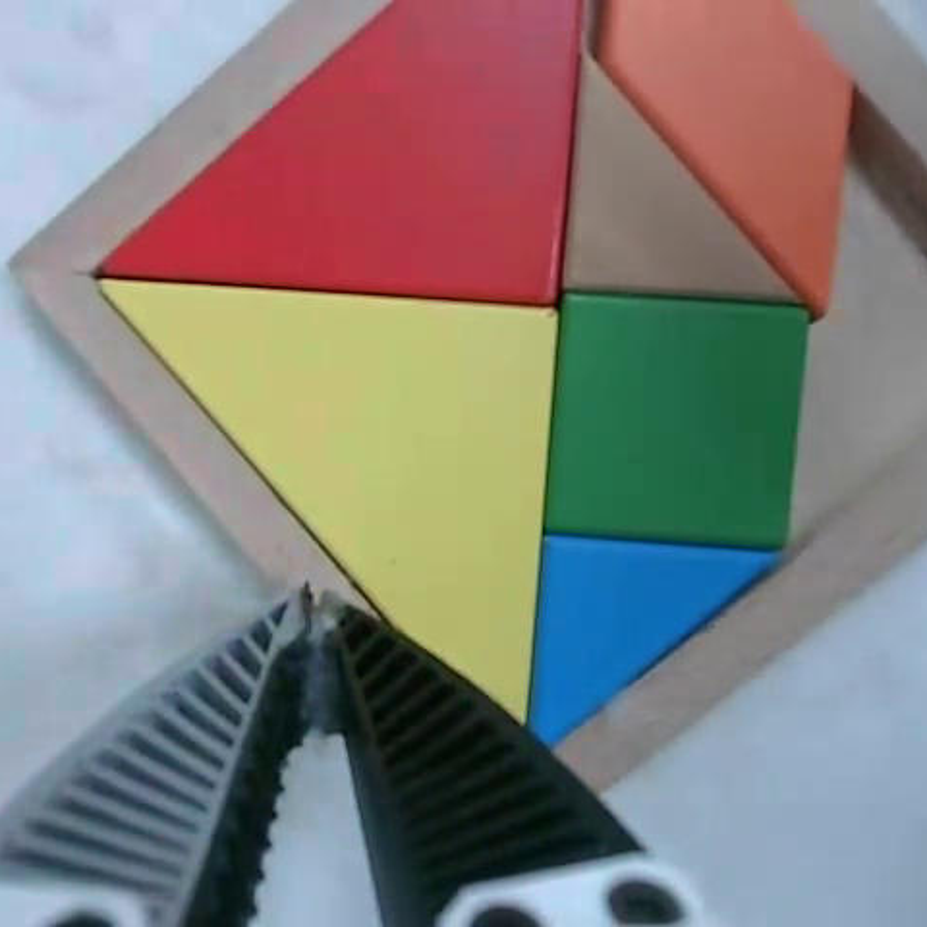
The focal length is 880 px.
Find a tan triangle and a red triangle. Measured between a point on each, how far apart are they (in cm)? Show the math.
Tan triangle: pixel (646, 232), depth ~ 11.7 cm
Red triangle: pixel (406, 174), depth ~ 11.9 cm
Gap across the image ~ 3.3 cm
Depth gap = 11.9 - 11.7 = 0.2 cm
Distance = sqrt(gap across the image**2 + depth gap**2) = sqrt(3.3**2 + 0.2**2) = 3.3 cm
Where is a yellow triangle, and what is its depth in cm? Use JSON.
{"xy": [393, 416], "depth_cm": 12.1}
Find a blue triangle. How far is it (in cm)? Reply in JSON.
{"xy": [620, 603], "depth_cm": 12.0}
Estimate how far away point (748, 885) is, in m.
0.132
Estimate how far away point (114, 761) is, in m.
0.094
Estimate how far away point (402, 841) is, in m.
0.088
